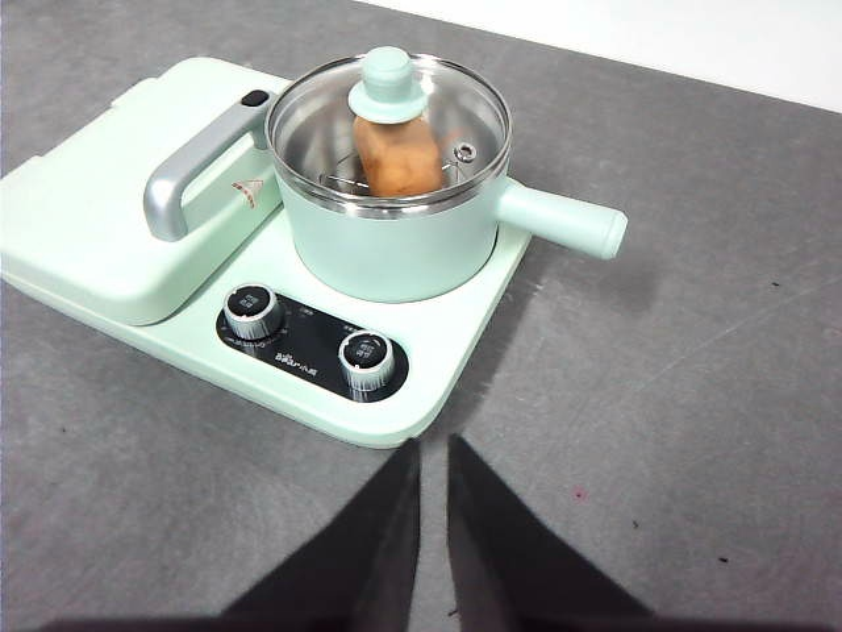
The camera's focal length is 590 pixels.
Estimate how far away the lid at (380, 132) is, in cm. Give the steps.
Physical size ≈ 15.1 cm
Endpoints: (267, 132), (509, 132)
Apparent size = 509 - 267 = 242 px
Distance = focal length × physical size / apparent size = 590 × 15.1 / 242 = 36.8 cm
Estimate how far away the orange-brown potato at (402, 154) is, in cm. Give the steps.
Physical size ≈ 5.1 cm
Endpoints: (360, 158), (439, 151)
Apparent size = √((439 - 360)² + (158 - 151)²) = 79 px
Distance = focal length × physical size / apparent size = 590 × 5.1 / 79 = 38.1 cm
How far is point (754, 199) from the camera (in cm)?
55.6
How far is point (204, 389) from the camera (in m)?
0.424
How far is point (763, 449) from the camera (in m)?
0.402
